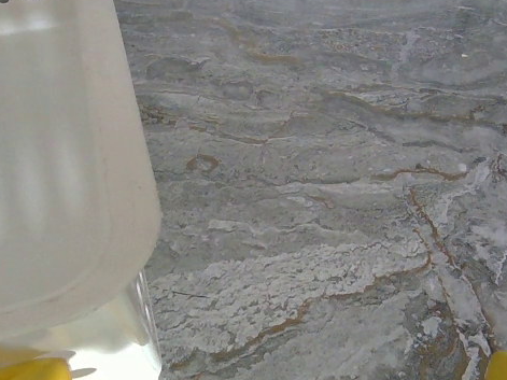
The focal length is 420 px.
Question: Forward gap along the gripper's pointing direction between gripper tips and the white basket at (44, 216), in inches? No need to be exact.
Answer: About 3 in.

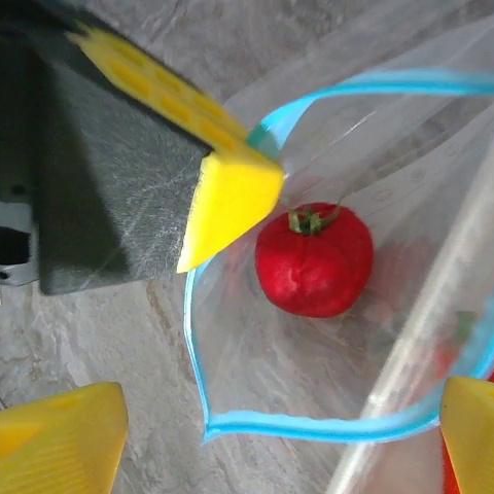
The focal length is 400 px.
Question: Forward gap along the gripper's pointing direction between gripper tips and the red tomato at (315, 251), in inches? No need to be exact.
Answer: About 5 in.

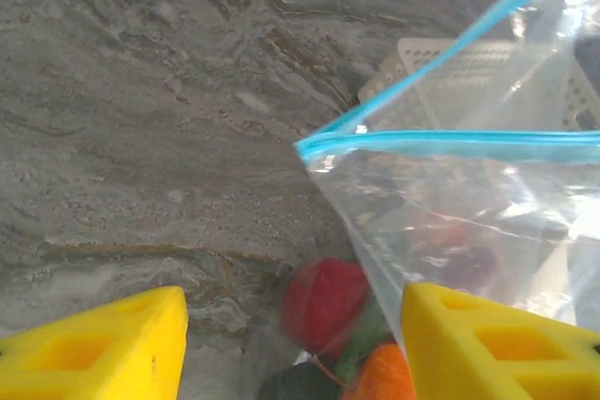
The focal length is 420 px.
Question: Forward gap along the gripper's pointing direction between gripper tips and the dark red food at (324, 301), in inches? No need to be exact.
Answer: About 4 in.

